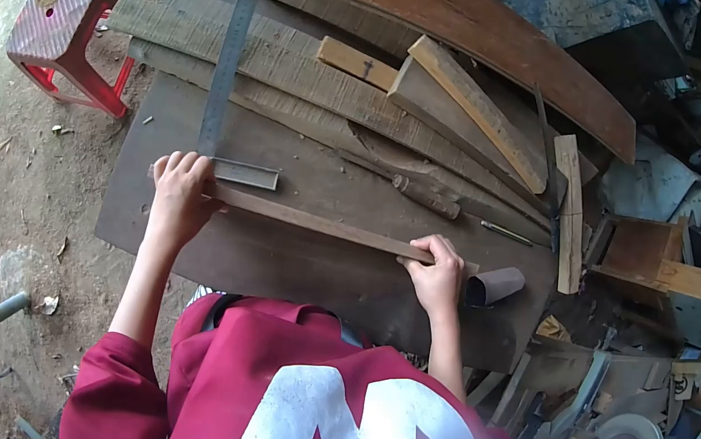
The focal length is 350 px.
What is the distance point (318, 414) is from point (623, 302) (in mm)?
2750

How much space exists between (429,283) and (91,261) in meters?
1.28

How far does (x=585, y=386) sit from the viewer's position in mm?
984

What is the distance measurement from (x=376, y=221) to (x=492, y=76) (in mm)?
343

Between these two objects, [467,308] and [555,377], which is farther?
[555,377]

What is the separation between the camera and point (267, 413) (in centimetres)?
17.7

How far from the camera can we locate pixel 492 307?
595 millimetres

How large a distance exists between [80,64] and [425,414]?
1.07m

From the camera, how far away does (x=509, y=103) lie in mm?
552

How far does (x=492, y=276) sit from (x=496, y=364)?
0.673 feet

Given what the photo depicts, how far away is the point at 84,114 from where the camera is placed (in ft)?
3.27

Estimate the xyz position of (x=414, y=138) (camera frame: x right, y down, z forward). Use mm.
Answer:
(93, -118, 491)

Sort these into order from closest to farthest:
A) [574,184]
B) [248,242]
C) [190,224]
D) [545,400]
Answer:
[190,224] < [248,242] < [574,184] < [545,400]

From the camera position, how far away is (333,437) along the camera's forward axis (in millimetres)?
193

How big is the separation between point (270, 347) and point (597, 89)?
779mm

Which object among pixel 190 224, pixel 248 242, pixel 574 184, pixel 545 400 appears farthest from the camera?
pixel 545 400

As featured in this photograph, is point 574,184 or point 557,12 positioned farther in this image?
point 557,12

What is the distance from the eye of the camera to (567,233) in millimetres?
578

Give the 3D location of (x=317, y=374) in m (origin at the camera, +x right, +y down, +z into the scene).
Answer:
(-0.024, 0.112, 0.233)

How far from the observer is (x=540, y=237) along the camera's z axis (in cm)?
61.5

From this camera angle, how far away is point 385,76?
0.47 m

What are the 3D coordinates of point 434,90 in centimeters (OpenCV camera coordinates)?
(11.8, -18.0, 45.0)
